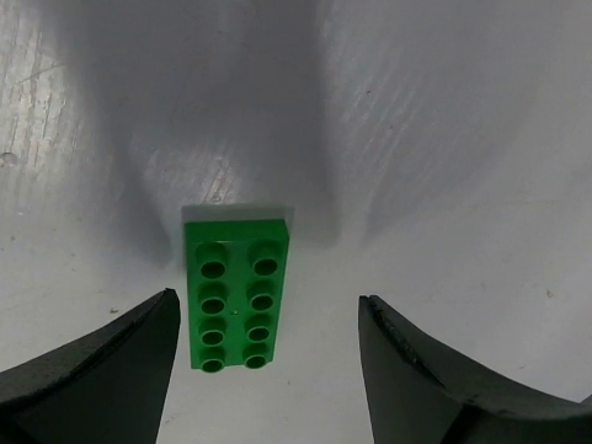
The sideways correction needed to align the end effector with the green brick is 1 cm to the left.
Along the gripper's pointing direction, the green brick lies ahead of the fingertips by 1 cm.
